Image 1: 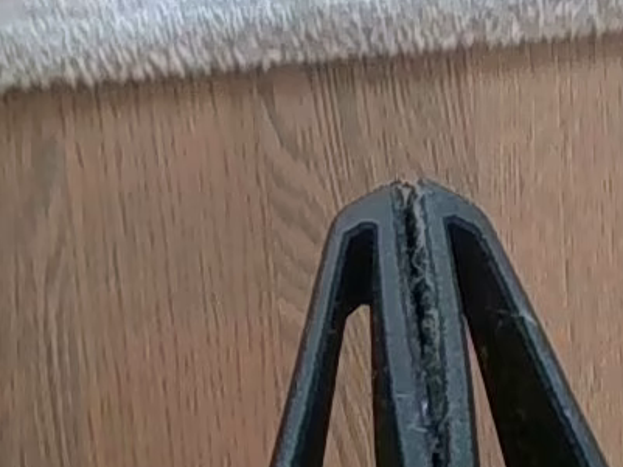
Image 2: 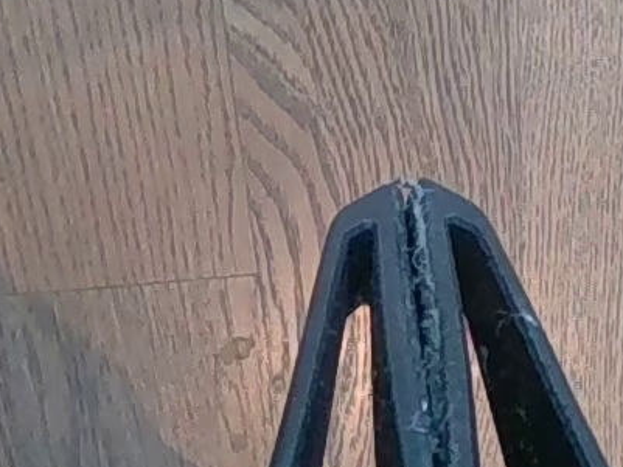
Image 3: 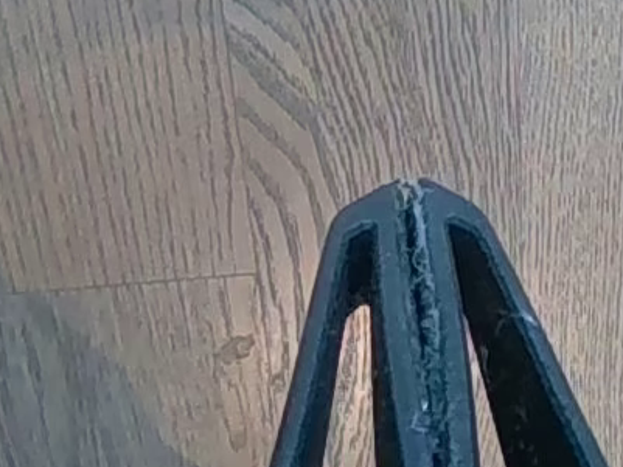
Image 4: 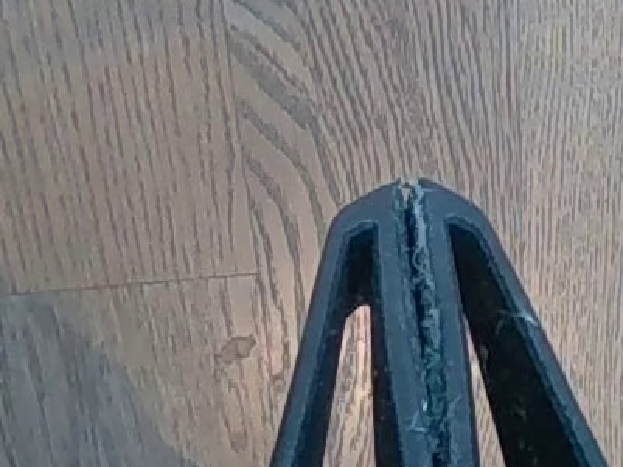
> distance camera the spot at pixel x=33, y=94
44.6 cm
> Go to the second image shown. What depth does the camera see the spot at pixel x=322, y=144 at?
45.0 cm
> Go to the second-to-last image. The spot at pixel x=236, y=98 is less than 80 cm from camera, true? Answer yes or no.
Yes
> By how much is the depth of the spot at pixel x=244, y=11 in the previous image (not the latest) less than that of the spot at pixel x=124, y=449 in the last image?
8.6 cm
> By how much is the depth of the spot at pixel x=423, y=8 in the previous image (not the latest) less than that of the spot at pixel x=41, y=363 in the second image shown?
7.3 cm
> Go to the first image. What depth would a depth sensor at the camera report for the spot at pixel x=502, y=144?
59.6 cm
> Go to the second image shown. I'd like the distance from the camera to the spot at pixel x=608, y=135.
44.2 cm
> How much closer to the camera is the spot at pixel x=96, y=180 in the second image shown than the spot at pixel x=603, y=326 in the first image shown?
12.3 cm
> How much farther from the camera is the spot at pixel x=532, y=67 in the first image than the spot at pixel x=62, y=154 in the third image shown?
14.2 cm
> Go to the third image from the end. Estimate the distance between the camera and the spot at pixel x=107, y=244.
47.3 cm
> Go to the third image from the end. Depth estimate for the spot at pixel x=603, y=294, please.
47.1 cm
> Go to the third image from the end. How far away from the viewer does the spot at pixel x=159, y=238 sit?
47.0 cm
